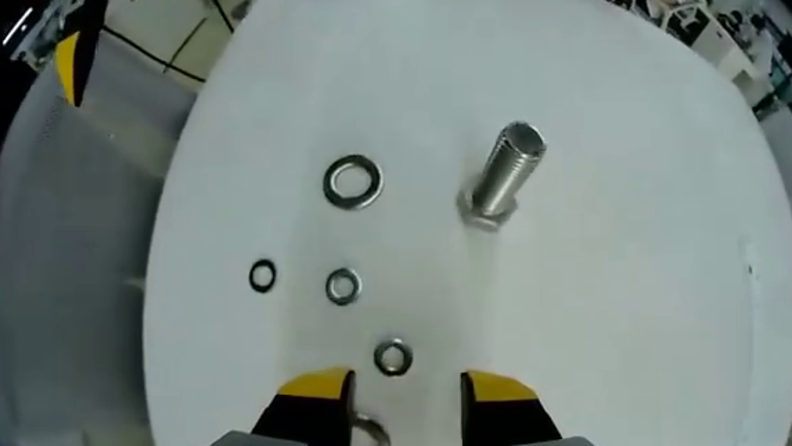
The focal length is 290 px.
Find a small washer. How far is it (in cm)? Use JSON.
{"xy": [355, 159], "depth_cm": 16.8}
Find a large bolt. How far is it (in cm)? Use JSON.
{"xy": [488, 204], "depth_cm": 13.8}
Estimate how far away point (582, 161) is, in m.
0.169
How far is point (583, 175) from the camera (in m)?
0.166
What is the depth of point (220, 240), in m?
0.157
